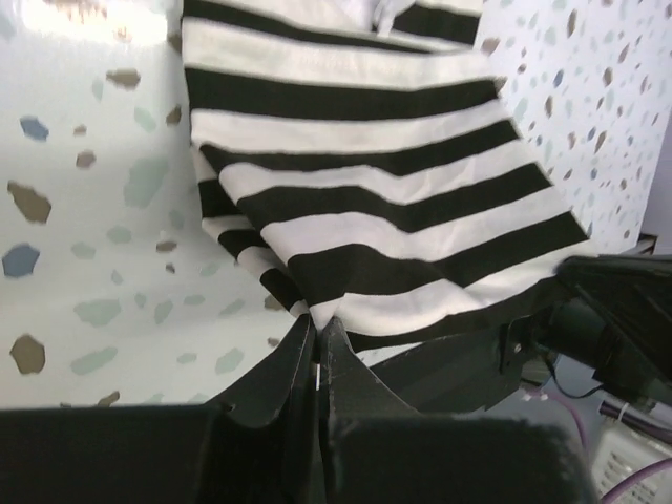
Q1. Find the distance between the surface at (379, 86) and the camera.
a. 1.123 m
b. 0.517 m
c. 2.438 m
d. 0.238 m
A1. d. 0.238 m

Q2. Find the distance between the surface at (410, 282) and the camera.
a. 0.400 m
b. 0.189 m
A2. b. 0.189 m

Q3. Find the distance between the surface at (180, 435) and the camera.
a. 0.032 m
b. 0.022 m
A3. a. 0.032 m

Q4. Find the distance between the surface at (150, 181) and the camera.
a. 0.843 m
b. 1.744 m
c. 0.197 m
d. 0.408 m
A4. c. 0.197 m

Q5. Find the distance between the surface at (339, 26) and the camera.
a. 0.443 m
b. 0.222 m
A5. b. 0.222 m

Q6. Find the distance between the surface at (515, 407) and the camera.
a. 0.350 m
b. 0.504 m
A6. b. 0.504 m

